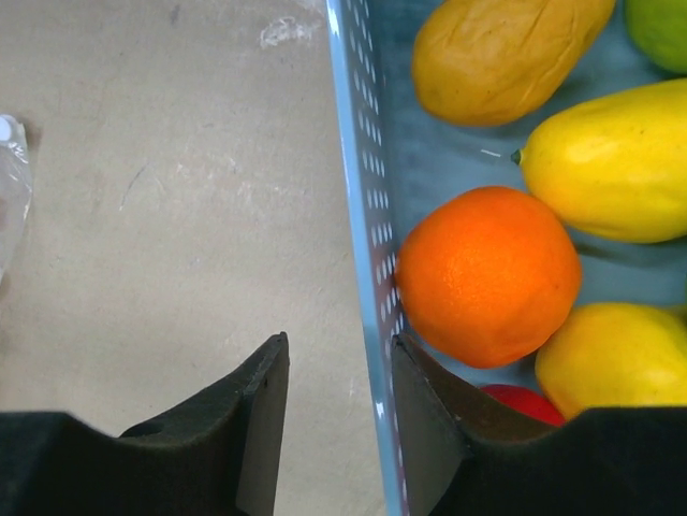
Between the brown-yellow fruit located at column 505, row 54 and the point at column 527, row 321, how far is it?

I get 0.104 m.

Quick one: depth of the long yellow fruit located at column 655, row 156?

About 0.172 m.

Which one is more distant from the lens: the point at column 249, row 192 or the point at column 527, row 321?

I think the point at column 249, row 192.

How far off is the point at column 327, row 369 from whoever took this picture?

0.262 m, roughly.

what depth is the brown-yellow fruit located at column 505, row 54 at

Close to 0.181 m.

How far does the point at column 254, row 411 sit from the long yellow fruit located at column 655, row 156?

Around 0.171 m, point to point.

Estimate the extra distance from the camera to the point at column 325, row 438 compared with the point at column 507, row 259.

Roughly 0.094 m farther from the camera.

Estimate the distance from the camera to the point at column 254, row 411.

It's 0.086 m away.

